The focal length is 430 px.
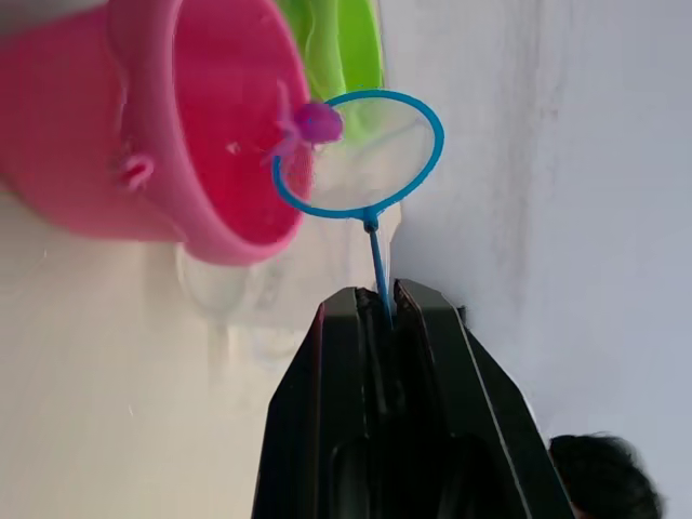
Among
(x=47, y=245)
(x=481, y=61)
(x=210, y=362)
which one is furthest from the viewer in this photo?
(x=481, y=61)

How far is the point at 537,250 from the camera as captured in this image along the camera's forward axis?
792mm

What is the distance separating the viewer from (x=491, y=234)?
32.05 inches

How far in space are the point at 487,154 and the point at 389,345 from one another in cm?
71.9

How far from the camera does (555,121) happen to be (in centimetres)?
66.3

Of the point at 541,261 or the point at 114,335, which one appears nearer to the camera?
the point at 114,335

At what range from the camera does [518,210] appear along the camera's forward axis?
76.8cm

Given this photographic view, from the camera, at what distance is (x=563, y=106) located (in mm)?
647

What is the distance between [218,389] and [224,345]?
0.029 m

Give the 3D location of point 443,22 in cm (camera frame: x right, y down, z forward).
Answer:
(13.0, -31.2, 56.0)

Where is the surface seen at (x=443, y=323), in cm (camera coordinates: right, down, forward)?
(1.6, 1.1, 6.9)

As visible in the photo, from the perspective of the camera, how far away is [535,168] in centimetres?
71.5

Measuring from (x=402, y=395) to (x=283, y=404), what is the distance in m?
0.018

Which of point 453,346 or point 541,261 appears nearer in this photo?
point 453,346

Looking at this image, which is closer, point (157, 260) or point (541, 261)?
point (157, 260)

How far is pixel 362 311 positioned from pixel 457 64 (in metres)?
0.637

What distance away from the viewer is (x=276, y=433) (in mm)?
61

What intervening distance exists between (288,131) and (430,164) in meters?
0.059

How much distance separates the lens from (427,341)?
0.065 metres

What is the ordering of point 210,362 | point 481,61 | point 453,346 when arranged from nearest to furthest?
point 453,346 → point 210,362 → point 481,61

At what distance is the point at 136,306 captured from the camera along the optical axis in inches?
8.38

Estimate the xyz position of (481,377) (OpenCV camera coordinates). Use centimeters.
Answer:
(2.0, 1.8, 6.2)

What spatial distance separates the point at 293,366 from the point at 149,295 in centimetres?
17.9
